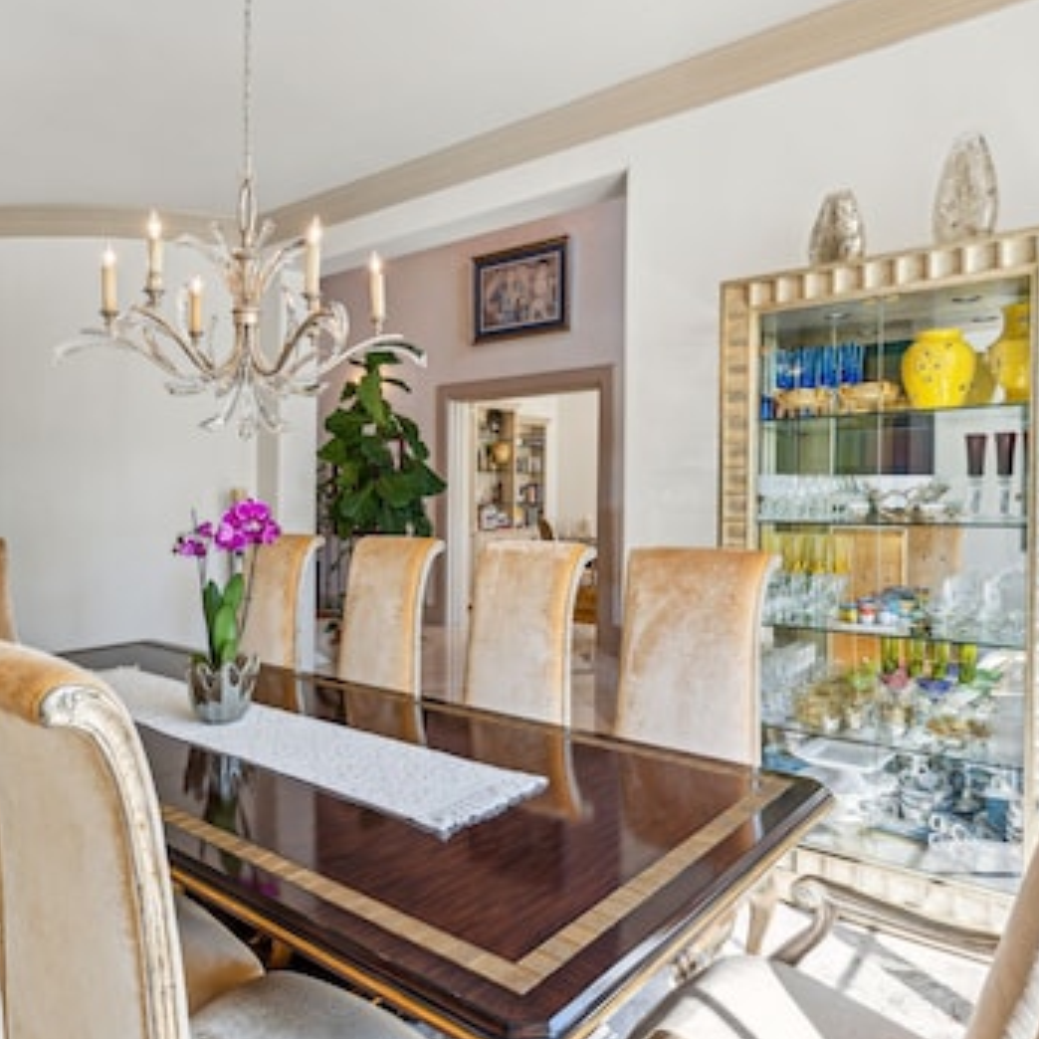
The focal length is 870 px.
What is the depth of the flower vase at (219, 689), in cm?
210.2
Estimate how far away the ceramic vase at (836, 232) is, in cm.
265.6
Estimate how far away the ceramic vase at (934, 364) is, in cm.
252.1
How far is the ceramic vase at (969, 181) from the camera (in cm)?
241.2
